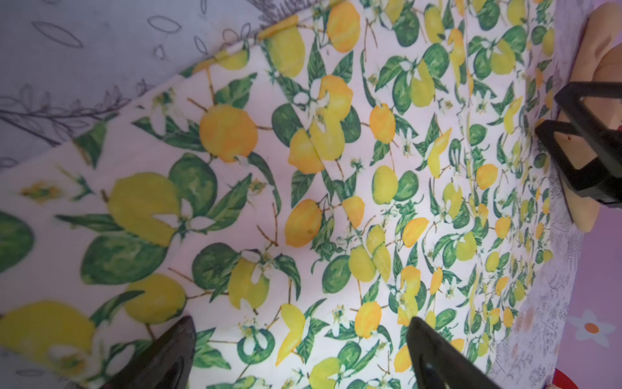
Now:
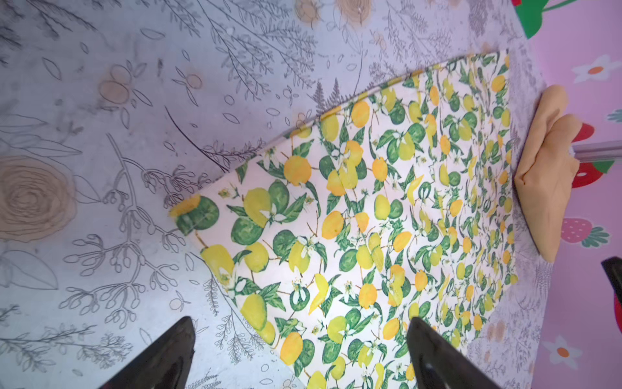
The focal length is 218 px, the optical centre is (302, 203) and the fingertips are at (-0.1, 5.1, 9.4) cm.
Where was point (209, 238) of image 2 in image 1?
[6, 294]
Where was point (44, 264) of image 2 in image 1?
out of view
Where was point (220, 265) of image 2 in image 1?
[52, 341]
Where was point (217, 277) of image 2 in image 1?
[46, 366]
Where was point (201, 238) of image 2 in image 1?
out of view
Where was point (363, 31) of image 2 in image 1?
out of view
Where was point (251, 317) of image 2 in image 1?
out of view
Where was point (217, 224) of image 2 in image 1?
[32, 259]
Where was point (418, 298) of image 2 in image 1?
[432, 303]
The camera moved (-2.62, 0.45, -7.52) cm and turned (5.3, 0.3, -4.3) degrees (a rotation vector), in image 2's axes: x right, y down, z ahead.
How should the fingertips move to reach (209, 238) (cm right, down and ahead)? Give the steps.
Match in image 1: (6, 294)
Lens distortion: small
Corrected for the turn = (6, 294) rotated by (-5.3, -0.3, 4.3) degrees = (-16, 295)
Disparity in x = -16 - 209 = -225 px
Pixels from centre = -16 - 302 = -318 px
Depth = (focal length * move right - pixels from centre * move ahead) / disparity = (218 * (-2.62) - (-318) * (-7.52)) / (-225) = (-571.16 - 2391.36) / (-225) = -2962.52 / (-225) = 13.2 cm
Right of the camera = (x - centre x) * depth / focal length = (209 - 302) * 13.2 / 218 = -5.6 cm
Down from the camera = (y - centre y) * depth / focal length = (238 - 203) * 13.2 / 218 = 2.1 cm
From the fingertips = (right, down, depth) - fingertips = (-5.6, 2.1, 13.2) - (-0.1, 5.1, 9.4) = (-5.5, -3.0, 3.8) cm
Would the fingertips close on that exact spot? no
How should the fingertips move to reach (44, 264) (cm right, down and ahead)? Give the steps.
Match in image 1: out of view, so can't triangulate
Estimated depth: about 11.0 cm
Right of the camera: about -13.1 cm
Down from the camera: about 2.9 cm
From the fingertips = (right, down, depth) - fingertips = (-13.1, 2.9, 11.0) - (-0.1, 5.1, 9.4) = (-13.0, -2.2, 1.6) cm
Would the fingertips close on that exact spot? no
